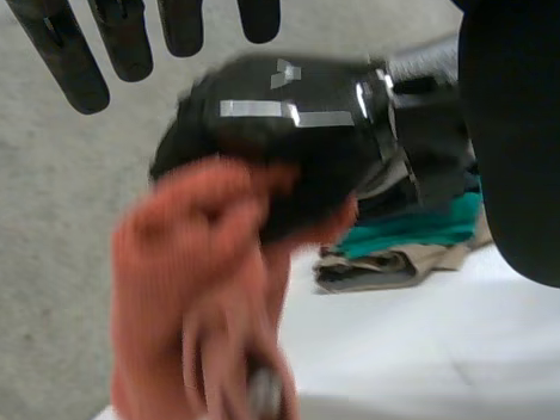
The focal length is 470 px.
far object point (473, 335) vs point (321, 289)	Point (321, 289).
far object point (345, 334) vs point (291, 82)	Point (345, 334).
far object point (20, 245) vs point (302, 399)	Point (20, 245).
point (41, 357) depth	63.1 cm.
